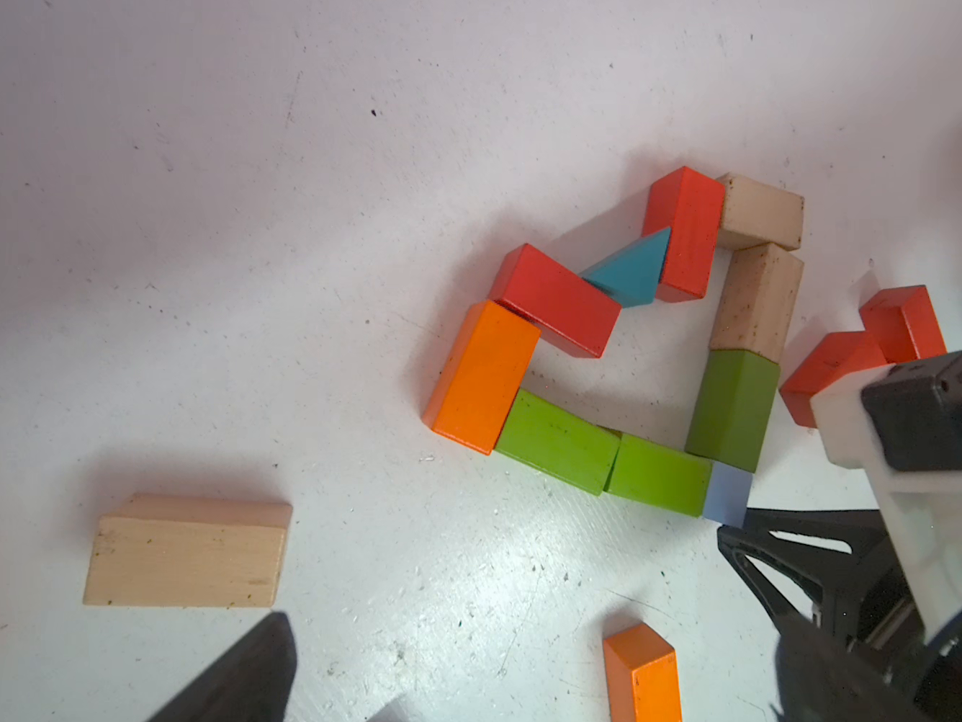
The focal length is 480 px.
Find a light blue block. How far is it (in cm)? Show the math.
Position in the image: (628, 274)
Opposite edges: (623, 248), (653, 299)
Size in the image = √((653 − 623)² + (299 − 248)²) = 59 px
Physical size ≈ 2.8 cm
Distance = focal length × physical size ÷ size in the image = 480 × 2.8 ÷ 59 = 22.8 cm
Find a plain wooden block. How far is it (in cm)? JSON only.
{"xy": [176, 550], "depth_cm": 17.3}
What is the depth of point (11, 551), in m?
0.178
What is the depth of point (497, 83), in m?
0.242
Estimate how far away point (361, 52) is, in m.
0.218
